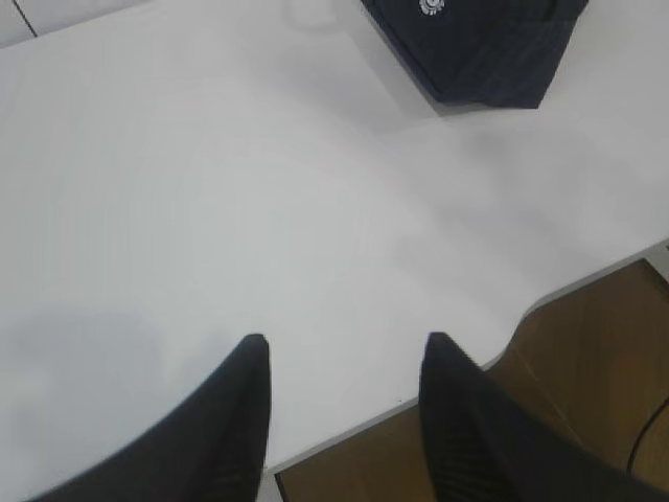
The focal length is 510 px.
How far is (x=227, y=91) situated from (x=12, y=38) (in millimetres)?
314

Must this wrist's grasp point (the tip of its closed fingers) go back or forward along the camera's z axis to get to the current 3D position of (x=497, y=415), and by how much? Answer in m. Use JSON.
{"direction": "back", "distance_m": 0.037}

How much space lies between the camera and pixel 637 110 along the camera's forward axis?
1.497 ft

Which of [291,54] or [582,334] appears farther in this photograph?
[582,334]

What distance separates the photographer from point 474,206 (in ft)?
1.37

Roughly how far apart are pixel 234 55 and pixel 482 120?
0.914 ft

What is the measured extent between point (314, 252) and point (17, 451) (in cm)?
24.3

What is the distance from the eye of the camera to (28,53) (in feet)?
2.02

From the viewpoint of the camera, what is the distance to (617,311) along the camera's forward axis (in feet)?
3.77

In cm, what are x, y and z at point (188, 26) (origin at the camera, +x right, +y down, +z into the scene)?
(-17.2, -24.4, 61.0)

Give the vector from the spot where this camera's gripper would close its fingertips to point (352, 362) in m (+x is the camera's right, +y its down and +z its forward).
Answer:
(0.010, 0.053, 0.235)

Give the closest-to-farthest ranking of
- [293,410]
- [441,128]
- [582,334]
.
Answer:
[293,410] → [441,128] → [582,334]

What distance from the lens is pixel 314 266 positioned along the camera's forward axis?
0.40 m

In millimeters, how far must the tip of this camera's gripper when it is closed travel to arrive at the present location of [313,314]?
261

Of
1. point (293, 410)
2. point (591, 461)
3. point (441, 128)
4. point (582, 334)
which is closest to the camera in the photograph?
point (591, 461)

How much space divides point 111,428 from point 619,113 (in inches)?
18.79

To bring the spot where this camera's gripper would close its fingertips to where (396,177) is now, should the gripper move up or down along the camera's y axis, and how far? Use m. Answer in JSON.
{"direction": "up", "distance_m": 0.084}

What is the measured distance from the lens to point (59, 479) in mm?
332

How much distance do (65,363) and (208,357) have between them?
0.11m

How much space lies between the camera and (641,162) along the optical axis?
1.391ft

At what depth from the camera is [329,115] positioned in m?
0.50

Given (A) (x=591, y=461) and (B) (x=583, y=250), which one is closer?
(A) (x=591, y=461)

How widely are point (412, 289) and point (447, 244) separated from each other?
0.05 m

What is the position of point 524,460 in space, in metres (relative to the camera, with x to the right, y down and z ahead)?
(0.026, 0.031, 0.070)

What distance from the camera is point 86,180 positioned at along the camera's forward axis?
1.586 feet

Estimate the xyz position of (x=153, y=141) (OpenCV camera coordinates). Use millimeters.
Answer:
(-177, -90, 503)

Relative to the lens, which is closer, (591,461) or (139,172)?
(591,461)
